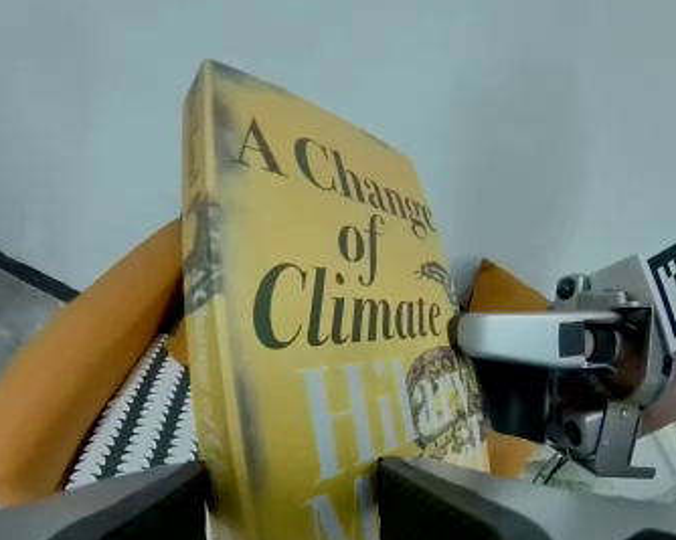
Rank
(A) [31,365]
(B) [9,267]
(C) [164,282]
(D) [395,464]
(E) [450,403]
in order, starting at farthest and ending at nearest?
(B) [9,267], (C) [164,282], (A) [31,365], (E) [450,403], (D) [395,464]

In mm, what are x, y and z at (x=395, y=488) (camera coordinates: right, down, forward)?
(24, 79, 96)

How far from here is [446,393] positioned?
0.144 meters

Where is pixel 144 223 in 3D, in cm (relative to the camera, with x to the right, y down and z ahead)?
(-48.8, -13.3, 69.1)

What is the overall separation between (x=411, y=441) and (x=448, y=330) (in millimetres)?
60

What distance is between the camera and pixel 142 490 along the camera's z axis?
65 millimetres

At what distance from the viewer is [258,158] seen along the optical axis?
0.122 metres

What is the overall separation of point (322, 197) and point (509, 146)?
0.664 m

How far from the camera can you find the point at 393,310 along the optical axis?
0.139m

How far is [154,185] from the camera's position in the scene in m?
0.656

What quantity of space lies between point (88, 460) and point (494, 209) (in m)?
0.911

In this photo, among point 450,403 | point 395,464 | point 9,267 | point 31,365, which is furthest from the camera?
point 9,267

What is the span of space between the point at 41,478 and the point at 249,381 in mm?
397

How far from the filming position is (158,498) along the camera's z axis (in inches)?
2.51

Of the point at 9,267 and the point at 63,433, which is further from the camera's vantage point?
the point at 9,267

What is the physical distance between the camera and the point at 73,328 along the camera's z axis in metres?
0.301

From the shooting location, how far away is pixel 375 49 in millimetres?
551

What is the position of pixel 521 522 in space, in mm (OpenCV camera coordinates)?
(49, 60, 56)

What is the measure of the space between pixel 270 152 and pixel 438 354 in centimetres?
12.3

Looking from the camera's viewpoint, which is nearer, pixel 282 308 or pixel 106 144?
pixel 282 308

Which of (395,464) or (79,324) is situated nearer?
(395,464)

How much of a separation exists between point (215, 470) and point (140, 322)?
1.382ft

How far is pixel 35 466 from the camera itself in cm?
19.7
